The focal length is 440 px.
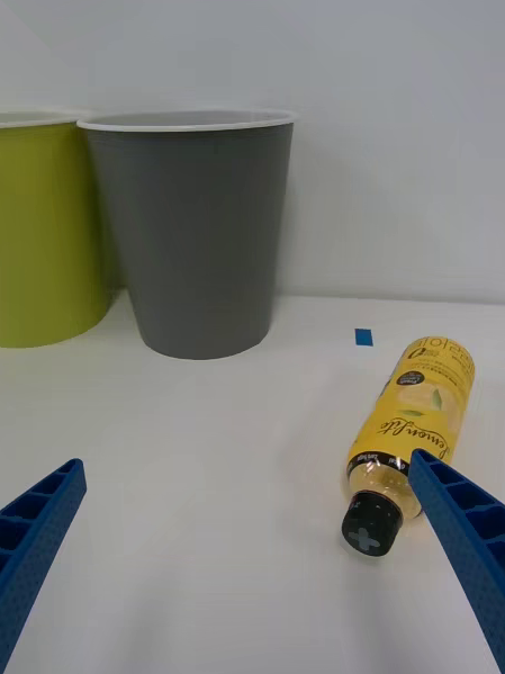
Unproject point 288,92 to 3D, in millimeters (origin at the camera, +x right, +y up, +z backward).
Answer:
(39, 268, -486)

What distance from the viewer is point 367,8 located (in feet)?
1.445

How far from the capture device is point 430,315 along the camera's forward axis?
1.827 ft

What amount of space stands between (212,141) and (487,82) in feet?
1.054

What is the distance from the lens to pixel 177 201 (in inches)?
14.57

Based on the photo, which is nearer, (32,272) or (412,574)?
(412,574)

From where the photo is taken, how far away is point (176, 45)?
1.557 ft

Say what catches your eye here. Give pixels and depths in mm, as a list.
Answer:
- PET bottle (413, 439): 283 mm

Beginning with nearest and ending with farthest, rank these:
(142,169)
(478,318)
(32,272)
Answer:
(142,169)
(32,272)
(478,318)

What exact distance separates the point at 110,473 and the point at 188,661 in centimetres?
14.8

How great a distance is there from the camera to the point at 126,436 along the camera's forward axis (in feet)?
1.221

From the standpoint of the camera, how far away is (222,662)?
0.227m

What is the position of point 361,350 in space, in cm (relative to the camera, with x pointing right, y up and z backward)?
(11.9, -1.5, -48.8)

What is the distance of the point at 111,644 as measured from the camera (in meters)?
0.233

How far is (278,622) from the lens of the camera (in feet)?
0.800

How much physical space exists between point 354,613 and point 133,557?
13.8 centimetres

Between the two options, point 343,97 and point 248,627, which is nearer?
point 248,627

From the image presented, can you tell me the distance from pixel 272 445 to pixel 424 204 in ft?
1.160
